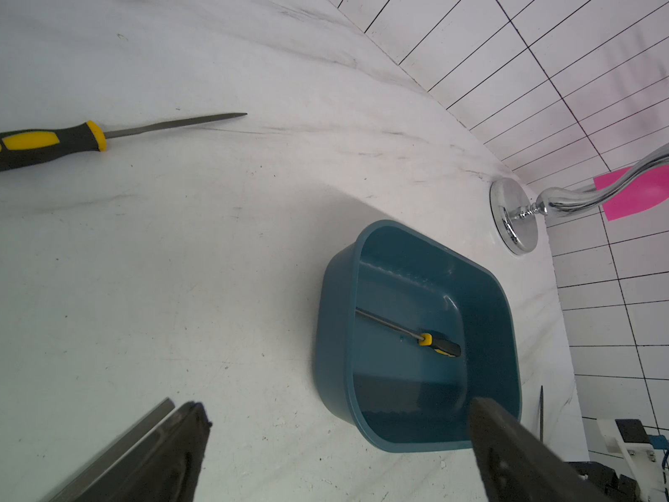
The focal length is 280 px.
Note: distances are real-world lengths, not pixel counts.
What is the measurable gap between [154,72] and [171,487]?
0.831 ft

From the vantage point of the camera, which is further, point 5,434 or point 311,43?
point 311,43

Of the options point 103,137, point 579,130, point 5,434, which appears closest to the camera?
point 5,434

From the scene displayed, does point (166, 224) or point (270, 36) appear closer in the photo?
point (166, 224)

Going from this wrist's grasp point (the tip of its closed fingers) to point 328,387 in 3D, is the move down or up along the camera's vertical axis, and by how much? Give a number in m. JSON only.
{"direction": "down", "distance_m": 0.045}

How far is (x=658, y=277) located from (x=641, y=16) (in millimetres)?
452

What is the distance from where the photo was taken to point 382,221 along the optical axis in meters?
0.237

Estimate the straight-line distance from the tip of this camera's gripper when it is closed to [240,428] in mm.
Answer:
136

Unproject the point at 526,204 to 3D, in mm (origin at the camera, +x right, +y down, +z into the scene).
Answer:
(401, -91, 602)

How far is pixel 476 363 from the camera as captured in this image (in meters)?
0.354

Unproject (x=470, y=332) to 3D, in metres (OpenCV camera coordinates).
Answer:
(0.175, 0.098, 0.368)

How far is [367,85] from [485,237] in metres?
0.317

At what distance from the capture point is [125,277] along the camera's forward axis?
0.571ft

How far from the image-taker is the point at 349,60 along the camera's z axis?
1.244ft

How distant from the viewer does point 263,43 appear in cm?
29.1

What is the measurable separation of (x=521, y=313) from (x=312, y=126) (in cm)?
48.0

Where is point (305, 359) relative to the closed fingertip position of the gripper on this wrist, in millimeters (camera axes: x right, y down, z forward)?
(-23, 36, 143)

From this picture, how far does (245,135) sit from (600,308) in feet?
2.603

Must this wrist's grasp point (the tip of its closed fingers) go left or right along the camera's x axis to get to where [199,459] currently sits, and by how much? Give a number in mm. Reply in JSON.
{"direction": "left", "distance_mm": 42}

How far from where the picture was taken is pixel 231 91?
253mm

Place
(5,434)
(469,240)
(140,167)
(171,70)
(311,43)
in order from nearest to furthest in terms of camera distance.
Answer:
(5,434)
(140,167)
(171,70)
(311,43)
(469,240)

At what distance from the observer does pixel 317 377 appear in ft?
0.749

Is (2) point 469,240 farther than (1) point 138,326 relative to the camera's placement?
Yes

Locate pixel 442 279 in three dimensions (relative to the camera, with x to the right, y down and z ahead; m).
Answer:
(0.130, 0.033, 0.345)

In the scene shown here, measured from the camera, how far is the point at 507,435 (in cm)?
7.5

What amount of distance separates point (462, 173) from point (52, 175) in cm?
53.3

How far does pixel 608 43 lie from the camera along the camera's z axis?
17.09 inches
